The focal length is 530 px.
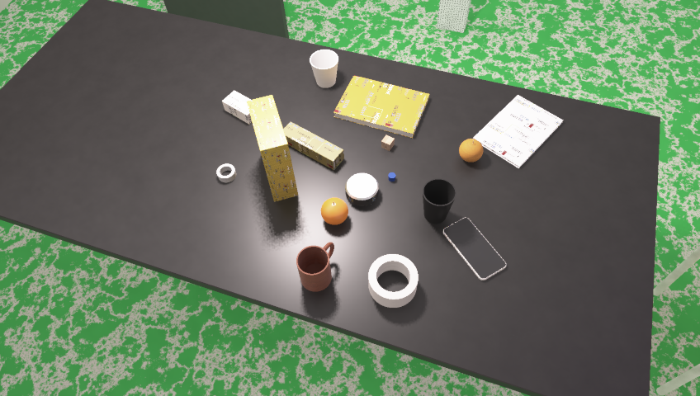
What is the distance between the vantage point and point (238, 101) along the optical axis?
4.944 feet

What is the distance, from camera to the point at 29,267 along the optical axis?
2183 millimetres

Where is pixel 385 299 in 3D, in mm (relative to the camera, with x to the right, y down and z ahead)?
(79, 223, 1157)

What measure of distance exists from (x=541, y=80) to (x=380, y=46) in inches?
33.89

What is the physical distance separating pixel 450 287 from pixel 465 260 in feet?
0.26

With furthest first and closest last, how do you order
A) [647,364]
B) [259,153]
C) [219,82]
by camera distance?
[219,82] > [259,153] > [647,364]

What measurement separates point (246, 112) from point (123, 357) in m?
1.10

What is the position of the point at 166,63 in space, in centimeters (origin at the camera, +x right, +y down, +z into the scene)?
(-57.8, -42.5, 166.5)

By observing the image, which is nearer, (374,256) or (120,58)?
(374,256)

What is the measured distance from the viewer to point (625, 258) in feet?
4.05

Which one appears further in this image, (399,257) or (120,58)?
(120,58)

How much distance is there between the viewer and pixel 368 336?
1.15 m

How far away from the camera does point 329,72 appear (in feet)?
4.99

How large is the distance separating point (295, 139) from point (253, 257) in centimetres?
34.9

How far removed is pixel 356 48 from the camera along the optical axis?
2868 mm

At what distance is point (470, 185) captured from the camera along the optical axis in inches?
53.78

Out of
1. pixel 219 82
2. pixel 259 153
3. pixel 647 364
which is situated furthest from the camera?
pixel 219 82

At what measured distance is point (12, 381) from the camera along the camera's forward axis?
1924 mm

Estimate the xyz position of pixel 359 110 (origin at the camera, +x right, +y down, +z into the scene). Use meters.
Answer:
(0.027, -0.249, 1.499)

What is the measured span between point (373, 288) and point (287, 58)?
0.84 metres

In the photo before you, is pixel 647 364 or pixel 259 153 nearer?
pixel 647 364

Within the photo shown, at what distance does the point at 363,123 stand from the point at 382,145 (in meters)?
0.10

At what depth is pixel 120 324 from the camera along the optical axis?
2.03 meters
